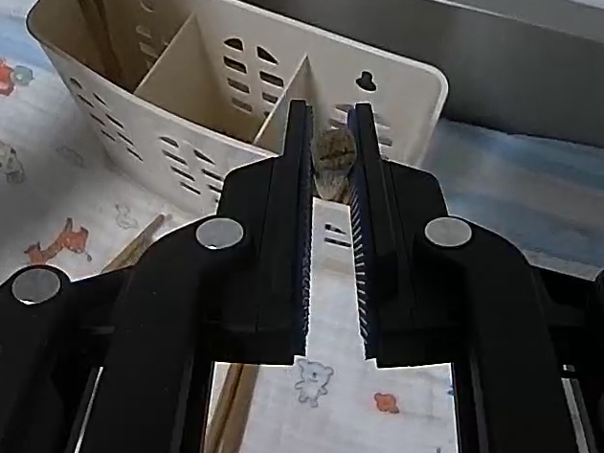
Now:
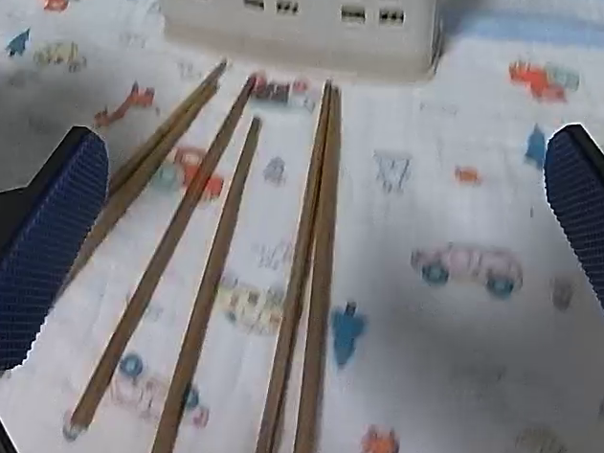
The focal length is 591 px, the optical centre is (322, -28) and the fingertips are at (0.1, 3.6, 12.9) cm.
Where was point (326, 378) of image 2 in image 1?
out of view
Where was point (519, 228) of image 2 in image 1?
out of view
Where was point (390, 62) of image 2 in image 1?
[335, 266]
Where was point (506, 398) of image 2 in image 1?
out of view
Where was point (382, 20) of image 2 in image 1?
[328, 242]
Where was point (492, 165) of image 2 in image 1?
[414, 395]
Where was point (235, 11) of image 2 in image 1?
[172, 185]
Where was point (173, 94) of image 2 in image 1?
[107, 242]
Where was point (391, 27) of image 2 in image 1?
[337, 247]
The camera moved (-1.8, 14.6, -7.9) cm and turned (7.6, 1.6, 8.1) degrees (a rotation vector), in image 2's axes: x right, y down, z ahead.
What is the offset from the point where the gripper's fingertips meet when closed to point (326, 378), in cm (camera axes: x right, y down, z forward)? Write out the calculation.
In image 1: out of view, so can't triangulate
Depth ≈ 21.9 cm
Right of the camera ≈ 0.2 cm
Down from the camera ≈ 18.2 cm
Offset = (right, down, depth) - fingertips = (0.2, 18.2, 21.9) - (0.1, 3.6, 12.9) = (0.1, 14.6, 9.0) cm
Would closing now pinch that exact spot? no
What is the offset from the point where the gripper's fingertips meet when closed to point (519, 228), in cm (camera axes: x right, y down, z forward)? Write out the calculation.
In image 1: out of view, so can't triangulate
Depth ≈ 27.4 cm
Right of the camera ≈ 10.2 cm
Down from the camera ≈ 13.3 cm
Offset = (right, down, depth) - fingertips = (10.2, 13.3, 27.4) - (0.1, 3.6, 12.9) = (10.1, 9.7, 14.5) cm
Would closing now pinch that exact spot? no
